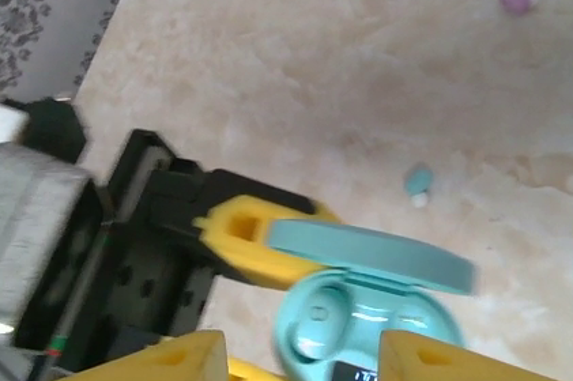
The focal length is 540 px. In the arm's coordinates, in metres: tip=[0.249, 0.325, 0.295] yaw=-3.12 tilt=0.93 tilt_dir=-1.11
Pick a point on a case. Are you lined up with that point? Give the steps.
Case: at (334, 324)
Where the gripper would land if lowered vertically: (534, 354)
Gap right in the picture ≈ -0.024 m
Gap up in the picture ≈ 0.009 m
Picture right, in the arm's axes = (cos(yaw), sin(yaw)) = (cos(-3.12), sin(-3.12)) = (-1.000, -0.022)
Picture up, in the arm's axes = (-sin(yaw), cos(yaw)) = (0.022, -1.000)
Move = gap right * picture right + gap up * picture up = -0.024 * (-1.000, -0.022) + 0.009 * (0.022, -1.000) = (0.024, -0.008) m
Goal = tip + move = (0.249, 0.325) + (0.024, -0.008) = (0.273, 0.317) m
Length of the move = sqrt(0.024^2 + (-0.008)^2) = 0.025 m
Lined up (within 0.02 m)? 0.025 >= 0.02, so no
